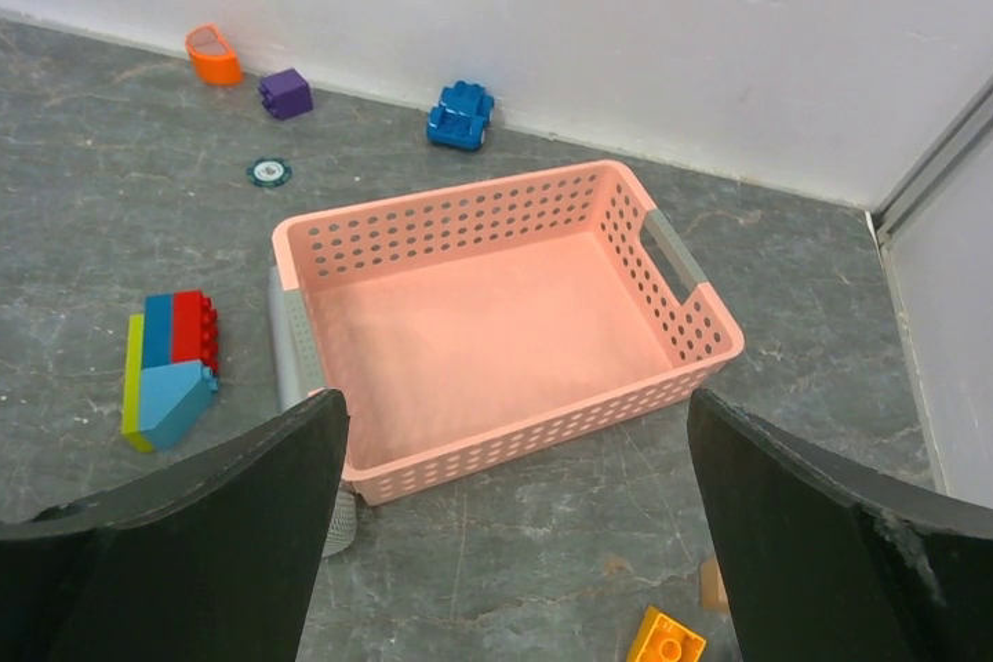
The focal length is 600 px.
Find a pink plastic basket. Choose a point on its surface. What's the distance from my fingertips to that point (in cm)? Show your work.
Where the fingertips would meet: at (517, 400), depth ≈ 15.0 cm
Pink plastic basket: at (495, 327), depth ≈ 50.1 cm
Ahead = object depth - fingertip depth = 50.1 - 15.0 = 35.1 cm
Right of the fingertips ≈ -2.2 cm
Down from the fingertips ≈ -2.1 cm
Distance = √(ahead² + right² + down²) = √(35.1² + (-2.2)² + (-2.1)²) = 35.2 cm
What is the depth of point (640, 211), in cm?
49.6
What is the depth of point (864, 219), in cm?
64.8
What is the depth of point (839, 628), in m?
0.079
